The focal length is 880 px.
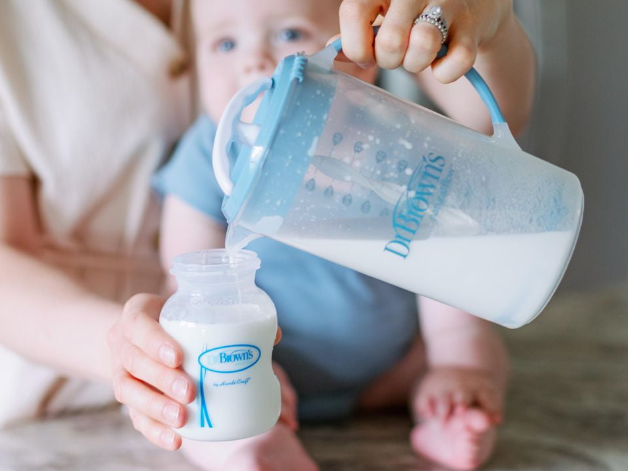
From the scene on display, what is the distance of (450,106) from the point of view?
2.99 feet

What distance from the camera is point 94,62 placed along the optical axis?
1.01 meters

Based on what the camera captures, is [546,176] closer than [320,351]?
Yes

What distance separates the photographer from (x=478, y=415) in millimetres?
904

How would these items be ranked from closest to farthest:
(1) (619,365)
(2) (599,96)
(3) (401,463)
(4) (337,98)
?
(4) (337,98)
(3) (401,463)
(1) (619,365)
(2) (599,96)

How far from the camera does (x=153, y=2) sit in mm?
1082

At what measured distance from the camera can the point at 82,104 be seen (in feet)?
3.29

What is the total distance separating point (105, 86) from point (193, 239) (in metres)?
0.21

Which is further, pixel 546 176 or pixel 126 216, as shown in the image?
pixel 126 216

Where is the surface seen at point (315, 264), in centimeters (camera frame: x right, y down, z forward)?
(0, 3, 95)

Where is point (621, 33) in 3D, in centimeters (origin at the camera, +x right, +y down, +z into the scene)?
(105, -69, 292)

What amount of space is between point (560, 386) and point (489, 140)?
0.61 meters

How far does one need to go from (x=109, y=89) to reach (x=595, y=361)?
0.76 metres

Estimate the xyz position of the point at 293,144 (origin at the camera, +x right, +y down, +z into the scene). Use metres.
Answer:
(-0.01, -0.06, 0.59)

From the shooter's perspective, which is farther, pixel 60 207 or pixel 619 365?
pixel 619 365

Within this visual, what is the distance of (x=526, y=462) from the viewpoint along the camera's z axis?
3.01 feet

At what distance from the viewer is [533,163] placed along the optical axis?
66 centimetres

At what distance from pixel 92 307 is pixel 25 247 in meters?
0.19

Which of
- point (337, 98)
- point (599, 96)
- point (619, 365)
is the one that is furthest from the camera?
point (599, 96)

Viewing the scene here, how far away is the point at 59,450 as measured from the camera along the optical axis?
3.21ft

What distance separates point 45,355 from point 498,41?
1.76ft

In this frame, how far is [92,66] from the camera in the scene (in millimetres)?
1013

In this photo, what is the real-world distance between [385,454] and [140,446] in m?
0.27
